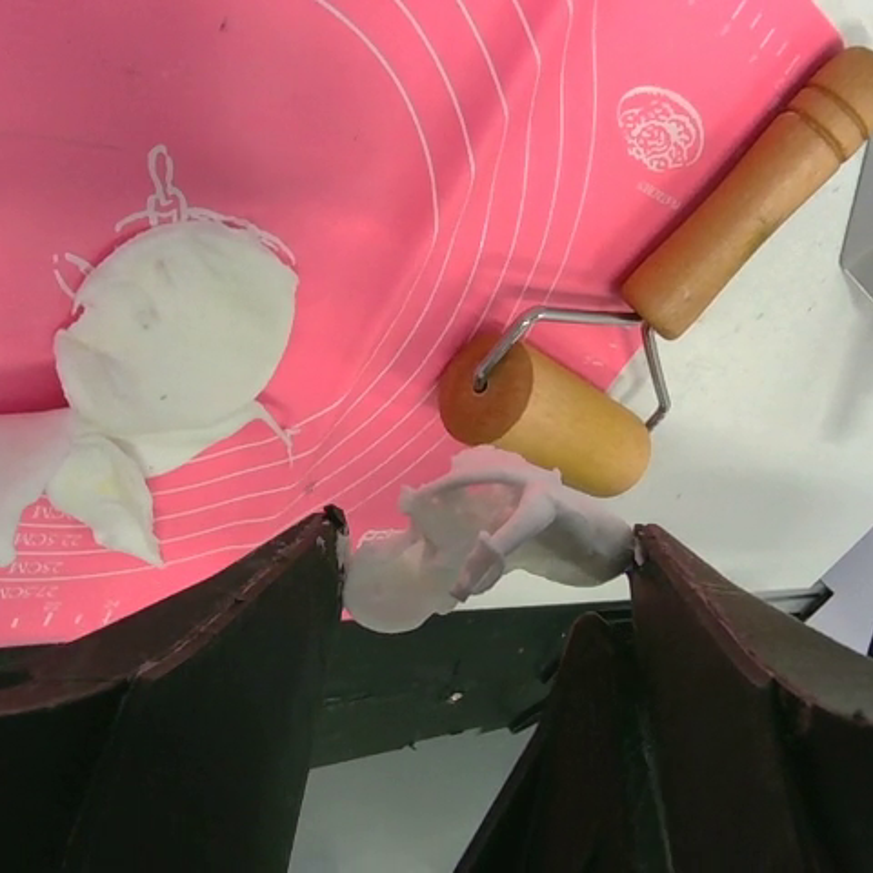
> In this photo, which edge of the wooden rolling pin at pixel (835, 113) faces toward the thin white dumpling wrapper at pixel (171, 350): right or left?
Left
> If the arm adds an item to the right end of the row formed by the wooden rolling pin and the thin white dumpling wrapper, which one does it go next to, the wooden rolling pin or the thin white dumpling wrapper?
The wooden rolling pin
